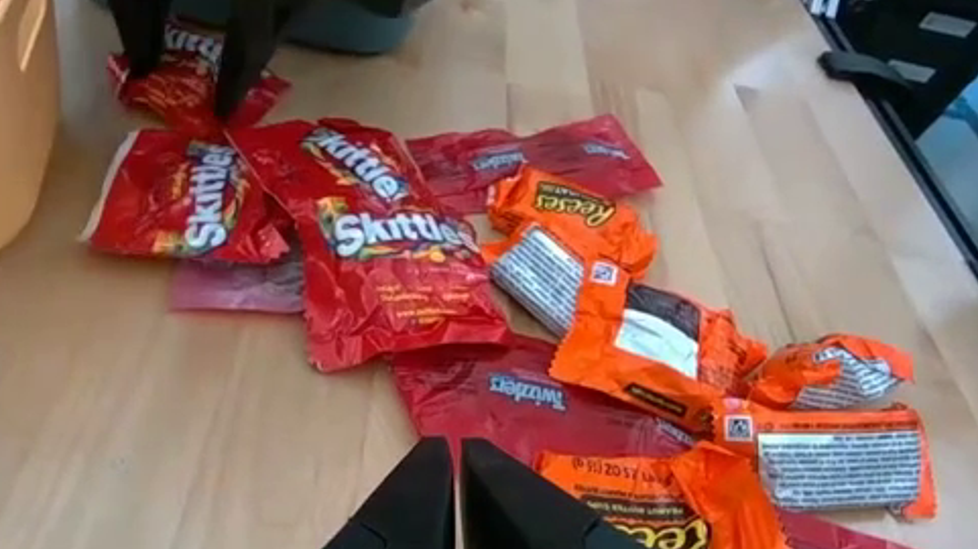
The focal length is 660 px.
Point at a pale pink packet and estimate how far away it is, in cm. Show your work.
Pixel: (214, 287)
Edges: (173, 281), (301, 281)
Apparent span = 301 − 173 = 128 px
Physical span ≈ 4.4 cm
Depth = focal length × physical span / apparent span = 660 × 4.4 / 128 = 22.7 cm
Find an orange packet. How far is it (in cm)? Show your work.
Pixel: (842, 460)
Edges: (823, 510), (827, 410)
Apparent span = √((827 − 823)² + (510 − 410)²) = 100 px
Physical span ≈ 3.2 cm
Depth = focal length × physical span / apparent span = 660 × 3.2 / 100 = 21.1 cm
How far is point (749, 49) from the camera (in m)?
0.428
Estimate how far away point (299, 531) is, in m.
0.184
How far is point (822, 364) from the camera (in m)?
0.218
